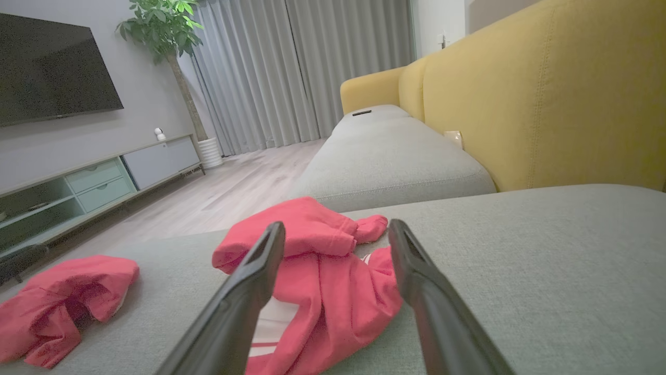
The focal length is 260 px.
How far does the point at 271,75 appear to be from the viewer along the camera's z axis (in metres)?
3.65

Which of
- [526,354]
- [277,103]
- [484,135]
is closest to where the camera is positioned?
[526,354]

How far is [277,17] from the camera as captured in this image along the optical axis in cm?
341.0

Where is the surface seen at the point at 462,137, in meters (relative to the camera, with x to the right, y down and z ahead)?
(0.440, -0.171, 0.889)

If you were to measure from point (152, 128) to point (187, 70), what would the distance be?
1.18m

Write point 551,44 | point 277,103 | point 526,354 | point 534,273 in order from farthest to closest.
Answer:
point 277,103, point 551,44, point 534,273, point 526,354

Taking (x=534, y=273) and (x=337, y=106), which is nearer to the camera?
(x=534, y=273)

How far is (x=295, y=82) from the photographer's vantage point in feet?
11.96

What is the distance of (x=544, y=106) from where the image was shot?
0.49 meters

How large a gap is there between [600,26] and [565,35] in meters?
0.06

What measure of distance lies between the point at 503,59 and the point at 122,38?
11.607ft

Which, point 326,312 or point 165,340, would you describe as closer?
point 326,312

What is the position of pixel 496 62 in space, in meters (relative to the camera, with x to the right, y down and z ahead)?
(0.379, -0.291, 0.611)

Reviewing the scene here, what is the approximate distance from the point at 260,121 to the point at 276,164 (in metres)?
1.43

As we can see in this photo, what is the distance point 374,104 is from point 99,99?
2555 mm

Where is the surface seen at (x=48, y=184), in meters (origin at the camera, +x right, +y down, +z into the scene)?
(-1.879, -0.024, 1.621)

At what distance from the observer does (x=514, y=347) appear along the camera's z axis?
0.17m

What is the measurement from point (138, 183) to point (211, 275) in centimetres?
238.8

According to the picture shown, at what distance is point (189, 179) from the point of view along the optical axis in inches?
119.91

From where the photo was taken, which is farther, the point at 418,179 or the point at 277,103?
the point at 277,103

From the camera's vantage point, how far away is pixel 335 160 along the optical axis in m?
0.86

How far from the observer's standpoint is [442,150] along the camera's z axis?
77.5 cm

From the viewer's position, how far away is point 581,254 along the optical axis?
0.806 feet
